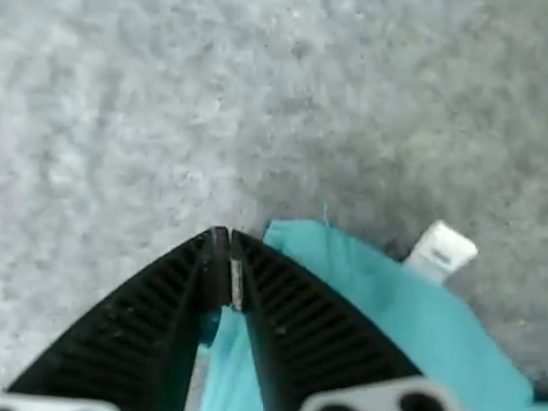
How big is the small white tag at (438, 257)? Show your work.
True size ≈ 1.5 cm
Opposite edges: (424, 277), (458, 232)
Size in pixels = √((458 − 424)² + (277 − 232)²) = 56 px
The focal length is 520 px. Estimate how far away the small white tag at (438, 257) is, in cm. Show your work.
Depth = focal length × true size ÷ size in pixels = 520 × 1.5 ÷ 56 = 13.9 cm
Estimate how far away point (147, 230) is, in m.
0.140
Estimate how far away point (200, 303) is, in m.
0.115
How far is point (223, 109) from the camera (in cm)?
12.9
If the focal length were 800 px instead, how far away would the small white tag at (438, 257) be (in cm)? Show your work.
Depth = focal length × true size ÷ size in pixels = 800 × 1.5 ÷ 56 = 21.4 cm
